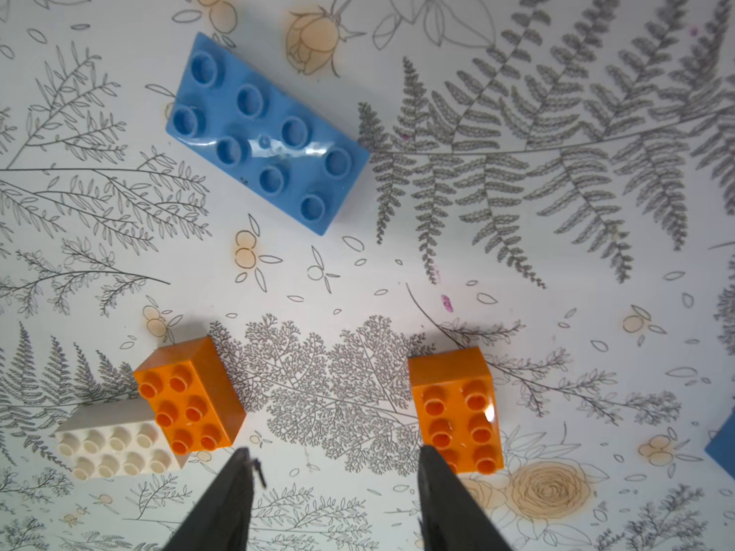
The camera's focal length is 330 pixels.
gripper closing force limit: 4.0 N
distance from camera to pixel (464, 538), in cm? Digits only.
6.6
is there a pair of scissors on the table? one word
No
The white brick near (117, 446) from pixel (464, 538), distance, in cm? Digits only.
17.2
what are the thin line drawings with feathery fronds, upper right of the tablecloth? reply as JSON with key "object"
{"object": "fern leaves"}
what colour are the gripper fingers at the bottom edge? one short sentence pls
The gripper fingers are black.
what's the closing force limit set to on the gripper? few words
4.0 N
